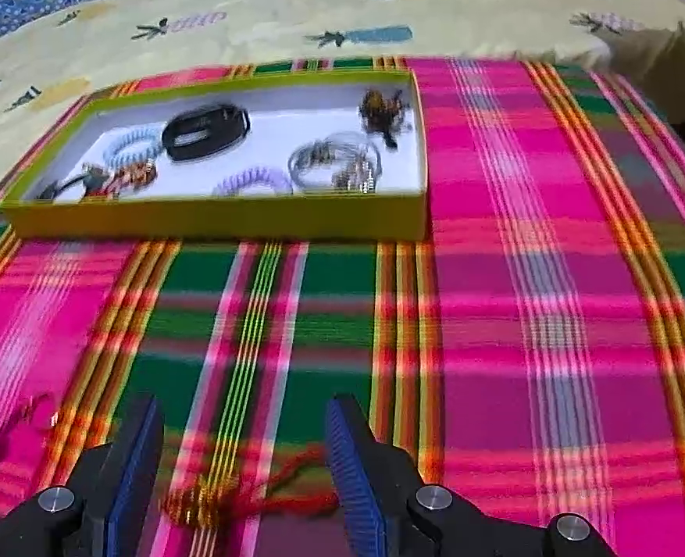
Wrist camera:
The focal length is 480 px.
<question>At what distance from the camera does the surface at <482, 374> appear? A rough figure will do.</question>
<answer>The depth is 199 millimeters.</answer>
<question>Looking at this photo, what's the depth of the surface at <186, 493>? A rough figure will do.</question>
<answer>The depth is 168 millimeters.</answer>
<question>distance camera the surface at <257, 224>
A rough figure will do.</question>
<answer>Estimated at 256 millimeters.</answer>
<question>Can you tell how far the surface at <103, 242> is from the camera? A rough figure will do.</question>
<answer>Its depth is about 275 millimeters.</answer>
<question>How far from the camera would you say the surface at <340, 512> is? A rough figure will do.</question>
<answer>That's 163 millimeters.</answer>
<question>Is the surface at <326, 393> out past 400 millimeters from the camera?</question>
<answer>No</answer>
